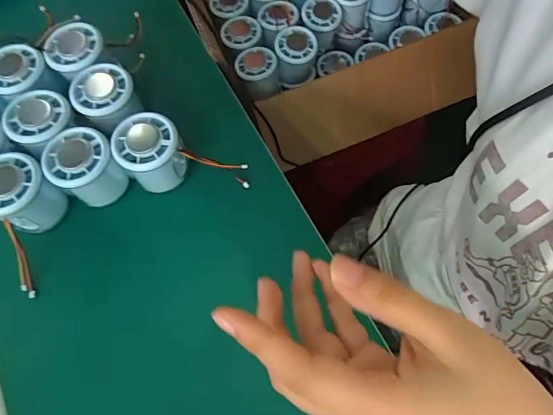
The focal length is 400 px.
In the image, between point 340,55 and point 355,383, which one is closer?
point 355,383

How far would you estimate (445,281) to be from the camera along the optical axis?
1.355 ft

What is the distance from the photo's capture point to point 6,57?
38.8 cm

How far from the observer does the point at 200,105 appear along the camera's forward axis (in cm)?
46.3

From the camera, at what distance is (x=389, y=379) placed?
0.165 metres

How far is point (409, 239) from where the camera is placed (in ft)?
1.476

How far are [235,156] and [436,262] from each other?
0.817 feet

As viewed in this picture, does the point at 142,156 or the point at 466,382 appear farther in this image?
the point at 142,156

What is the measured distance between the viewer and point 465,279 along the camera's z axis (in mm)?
333

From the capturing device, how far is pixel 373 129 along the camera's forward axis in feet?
1.878

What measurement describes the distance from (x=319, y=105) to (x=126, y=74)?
0.261 metres

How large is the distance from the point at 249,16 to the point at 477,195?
16.81 inches

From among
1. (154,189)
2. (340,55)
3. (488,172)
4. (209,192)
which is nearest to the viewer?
(488,172)

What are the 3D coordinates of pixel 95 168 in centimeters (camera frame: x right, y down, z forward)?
(-15.4, -3.3, 34.1)

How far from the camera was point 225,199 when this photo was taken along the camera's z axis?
1.503ft

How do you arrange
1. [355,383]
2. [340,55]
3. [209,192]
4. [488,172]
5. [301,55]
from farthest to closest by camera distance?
1. [340,55]
2. [301,55]
3. [209,192]
4. [488,172]
5. [355,383]

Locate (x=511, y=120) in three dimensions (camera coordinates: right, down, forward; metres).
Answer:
(0.144, -0.053, 0.246)

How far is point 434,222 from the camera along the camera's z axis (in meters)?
0.443

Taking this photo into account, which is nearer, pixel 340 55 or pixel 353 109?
pixel 353 109

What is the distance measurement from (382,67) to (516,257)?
356 millimetres

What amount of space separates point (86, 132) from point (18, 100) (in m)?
0.076

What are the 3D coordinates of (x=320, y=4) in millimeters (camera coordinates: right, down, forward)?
(63, -290, 573)

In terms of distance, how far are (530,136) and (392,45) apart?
43.8 centimetres
